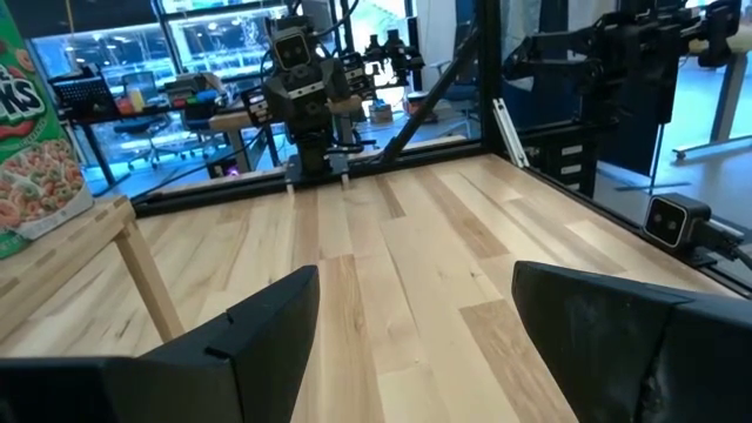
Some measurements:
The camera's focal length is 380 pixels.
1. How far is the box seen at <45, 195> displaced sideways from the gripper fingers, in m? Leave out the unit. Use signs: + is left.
+0.200
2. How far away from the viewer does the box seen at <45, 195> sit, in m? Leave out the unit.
0.213
